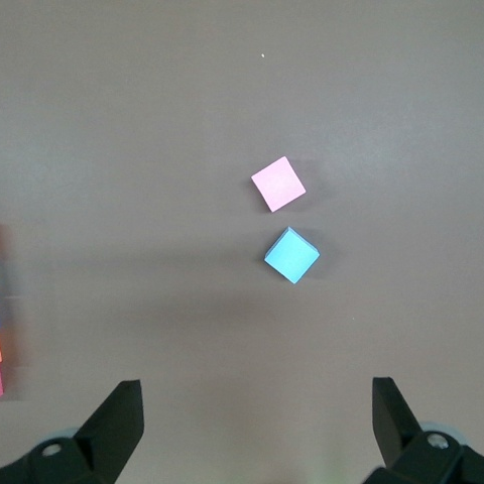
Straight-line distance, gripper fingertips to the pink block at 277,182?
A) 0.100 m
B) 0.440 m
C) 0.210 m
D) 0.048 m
B
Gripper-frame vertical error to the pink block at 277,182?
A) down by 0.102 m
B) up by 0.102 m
B
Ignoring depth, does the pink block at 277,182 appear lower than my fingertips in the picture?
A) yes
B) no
B
